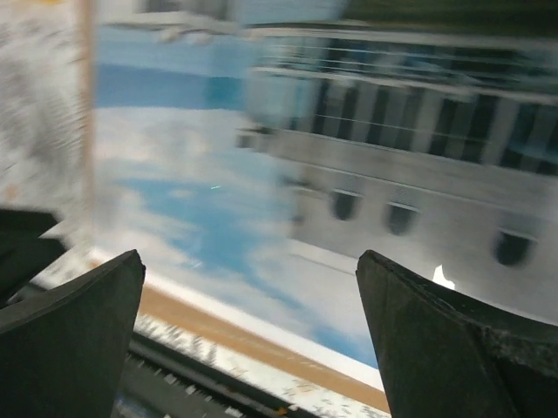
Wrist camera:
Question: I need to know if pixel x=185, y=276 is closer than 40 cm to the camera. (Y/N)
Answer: Y

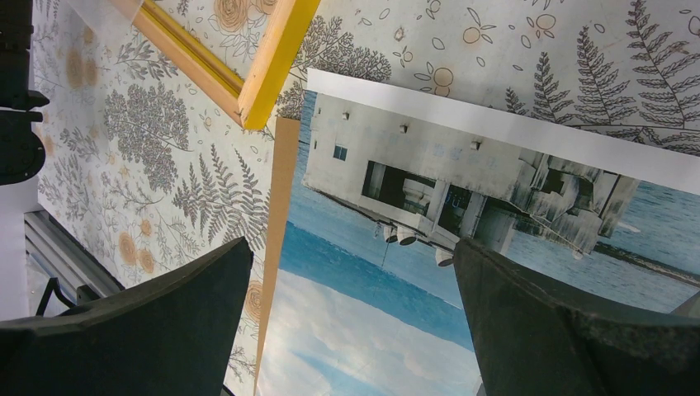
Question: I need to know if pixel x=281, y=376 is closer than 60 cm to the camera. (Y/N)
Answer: Y

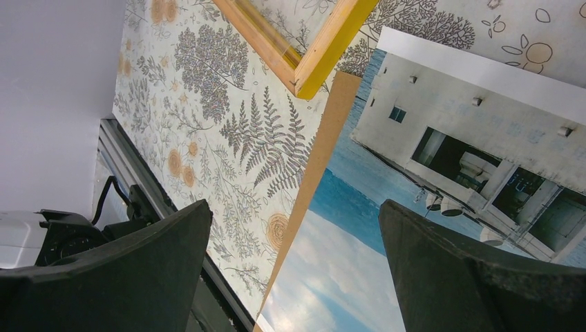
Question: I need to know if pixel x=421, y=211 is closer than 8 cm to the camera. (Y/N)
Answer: N

